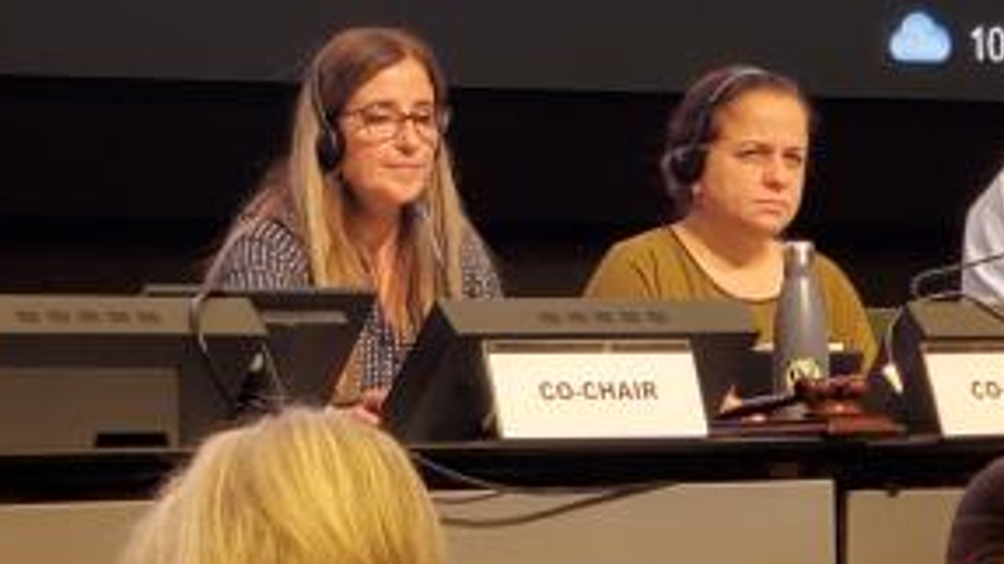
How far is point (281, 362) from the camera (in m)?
3.59
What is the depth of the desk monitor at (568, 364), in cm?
348.4
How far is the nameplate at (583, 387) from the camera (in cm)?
346.3
